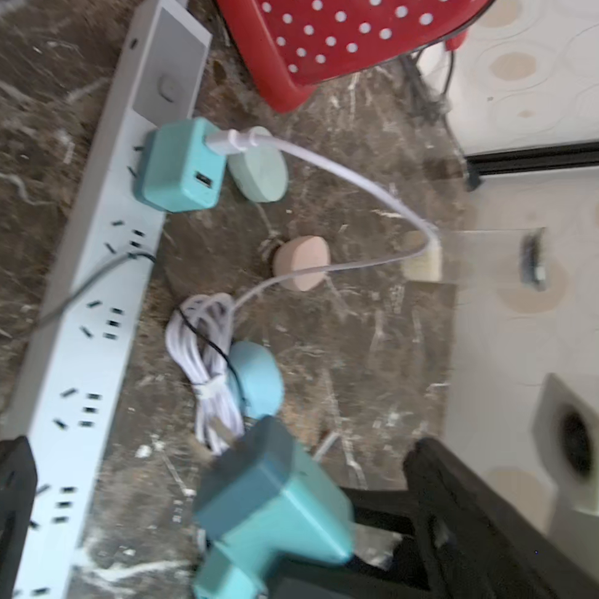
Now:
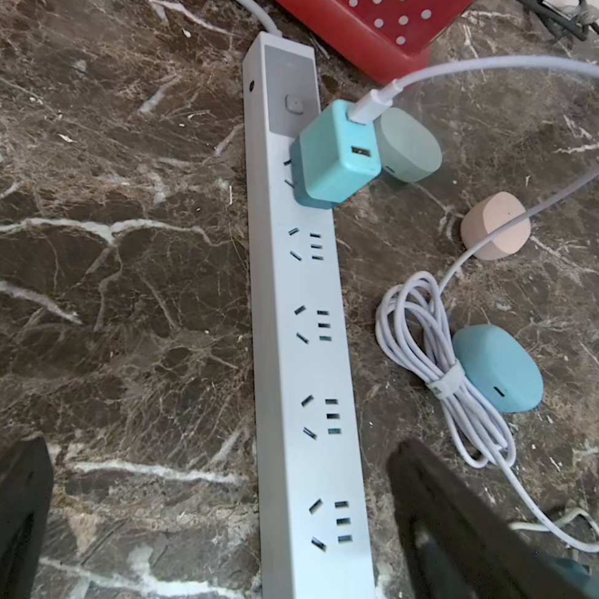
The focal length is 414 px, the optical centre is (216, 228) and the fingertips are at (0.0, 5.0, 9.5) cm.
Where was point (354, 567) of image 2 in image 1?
[60, 543]
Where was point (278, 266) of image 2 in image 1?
[88, 253]
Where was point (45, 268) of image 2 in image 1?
out of view
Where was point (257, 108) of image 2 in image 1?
[129, 73]
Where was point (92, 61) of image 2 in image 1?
out of view
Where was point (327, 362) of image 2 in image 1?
[103, 359]
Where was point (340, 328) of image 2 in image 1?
[129, 327]
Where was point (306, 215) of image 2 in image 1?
[137, 210]
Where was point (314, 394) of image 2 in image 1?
[78, 388]
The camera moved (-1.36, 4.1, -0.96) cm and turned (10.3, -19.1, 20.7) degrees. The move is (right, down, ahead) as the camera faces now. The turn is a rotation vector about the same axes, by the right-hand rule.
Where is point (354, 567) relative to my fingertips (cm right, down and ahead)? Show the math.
Same point in image 1: (60, 543)
Lens distortion: small
With the camera's turn undone = (60, 543) rotated by (-10.3, 19.1, -20.7) degrees = (340, 686)
Parallax in y = 686 - 567 = 119 px
Pixels from centre = 686 - 228 = 458 px
Depth = (focal length · move down - pixels from centre · move ahead) / parallax = (414 · 4.1 - 458 · (-0.96)) / 119 = (1697.4 - (-439.68)) / 119 = 2137.08 / 119 = 18.0 cm
Right of the camera ≈ 6.0 cm
Down from the camera ≈ 13.8 cm
From the fingertips = (right, down, depth) - fingertips = (6.0, 13.8, 18.0) - (0.0, 5.0, 9.5) = (6.0, 8.8, 8.5) cm
Would the fingertips close on that exact spot? no
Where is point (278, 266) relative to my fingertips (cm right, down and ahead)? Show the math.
Same point in image 1: (88, 253)
Lens distortion: small
With the camera's turn undone = (88, 253) rotated by (-10.3, 19.1, -20.7) degrees = (256, 345)
Parallax in y = 345 - 266 = 79 px
Pixels from centre = 345 - 228 = 117 px
Depth = (focal length · move down - pixels from centre · move ahead) / parallax = (414 · 4.1 - 117 · (-0.96)) / 79 = (1697.4 - (-112.32)) / 79 = 1809.72 / 79 = 22.9 cm
Right of the camera ≈ 3.5 cm
Down from the camera ≈ 1.9 cm
From the fingertips = (right, down, depth) - fingertips = (3.5, 1.9, 22.9) - (0.0, 5.0, 9.5) = (3.5, -3.1, 13.4) cm
Would the fingertips close on that exact spot? no
